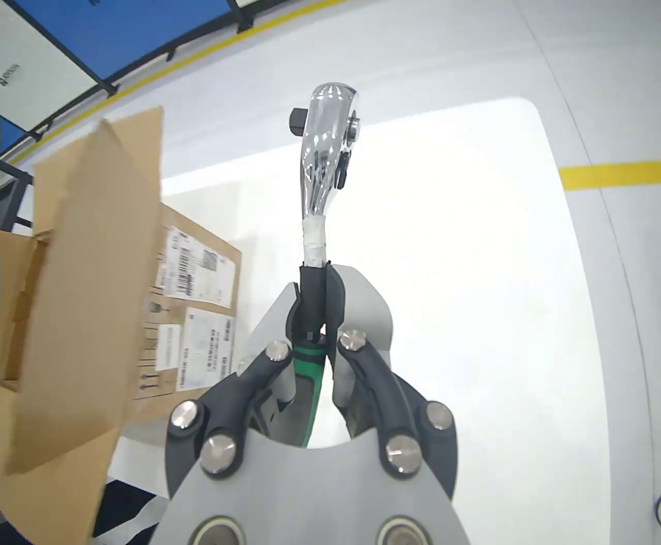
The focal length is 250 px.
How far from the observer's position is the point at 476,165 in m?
0.34

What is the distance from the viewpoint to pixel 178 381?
29.5cm

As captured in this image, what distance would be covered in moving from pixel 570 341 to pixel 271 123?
1.55 meters

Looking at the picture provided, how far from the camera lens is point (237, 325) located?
39.6 centimetres

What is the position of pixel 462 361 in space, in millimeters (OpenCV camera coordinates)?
(162, 105, 287)

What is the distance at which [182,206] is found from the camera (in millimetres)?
497

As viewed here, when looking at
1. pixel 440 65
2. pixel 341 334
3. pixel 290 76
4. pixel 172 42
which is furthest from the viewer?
pixel 172 42

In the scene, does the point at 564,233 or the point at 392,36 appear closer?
the point at 564,233

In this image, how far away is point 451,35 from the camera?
115.0 cm

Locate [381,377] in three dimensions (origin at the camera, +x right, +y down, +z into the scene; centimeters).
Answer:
(1.8, 3.2, 7.6)

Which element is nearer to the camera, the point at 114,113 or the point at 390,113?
the point at 390,113

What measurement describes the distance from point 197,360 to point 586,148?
136.8cm

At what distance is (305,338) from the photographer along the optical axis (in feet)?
0.37

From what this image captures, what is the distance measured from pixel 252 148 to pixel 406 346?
55.32 inches

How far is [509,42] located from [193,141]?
1.80 m

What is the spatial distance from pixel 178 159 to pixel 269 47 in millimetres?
975

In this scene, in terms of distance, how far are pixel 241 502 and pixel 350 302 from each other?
6.5 centimetres

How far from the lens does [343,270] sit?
0.11 meters

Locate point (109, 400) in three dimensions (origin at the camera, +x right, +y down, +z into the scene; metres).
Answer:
(-0.197, 0.118, 0.221)

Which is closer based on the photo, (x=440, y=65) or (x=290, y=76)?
(x=440, y=65)

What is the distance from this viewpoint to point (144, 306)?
26.2 cm

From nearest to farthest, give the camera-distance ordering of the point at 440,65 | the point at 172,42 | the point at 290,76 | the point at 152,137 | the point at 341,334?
the point at 341,334, the point at 152,137, the point at 440,65, the point at 290,76, the point at 172,42

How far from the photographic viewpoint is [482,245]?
0.31 m
